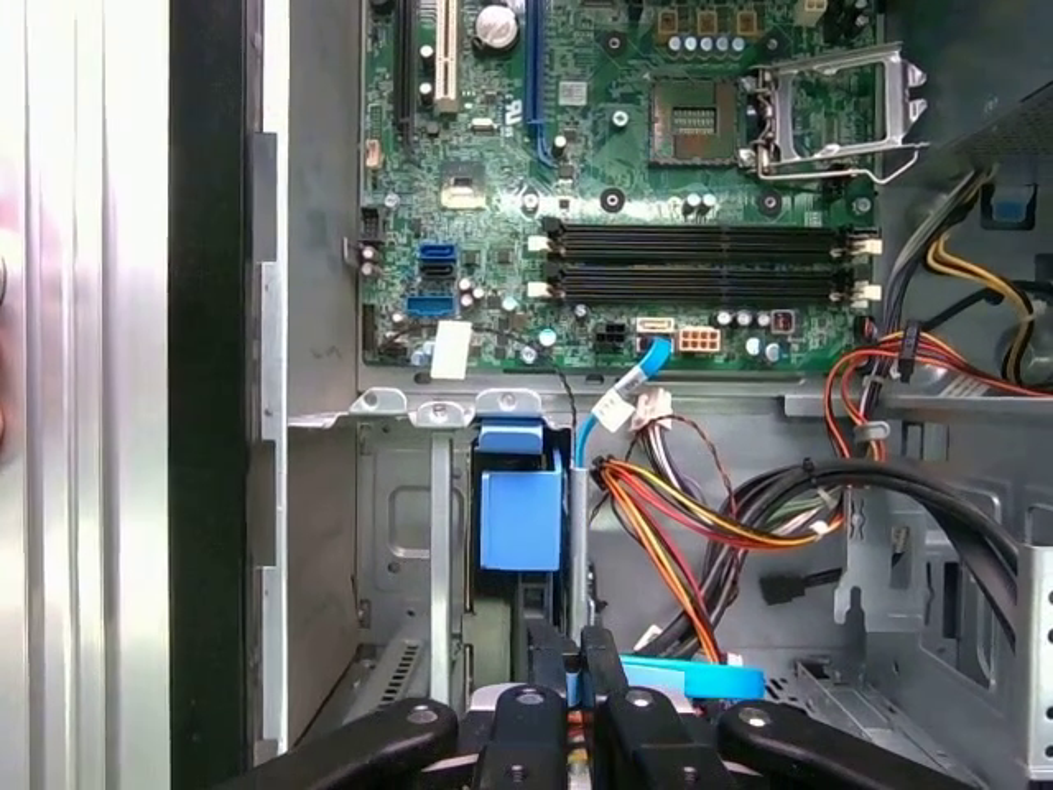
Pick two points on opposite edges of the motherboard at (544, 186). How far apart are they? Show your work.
True size ~ 24.9 cm
Edge pixels: (361, 186), (874, 186)
Apparent size = 874 - 361 = 513 px
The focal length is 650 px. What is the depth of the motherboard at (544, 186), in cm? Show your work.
Distance = focal length * true size / apparent size = 650 * 24.9 / 513 = 31.5 cm
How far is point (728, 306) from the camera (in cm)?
31.3
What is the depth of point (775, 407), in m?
0.326
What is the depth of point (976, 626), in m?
0.308
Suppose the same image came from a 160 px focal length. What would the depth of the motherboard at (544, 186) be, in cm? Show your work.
Distance = focal length * true size / apparent size = 160 * 24.9 / 513 = 7.8 cm
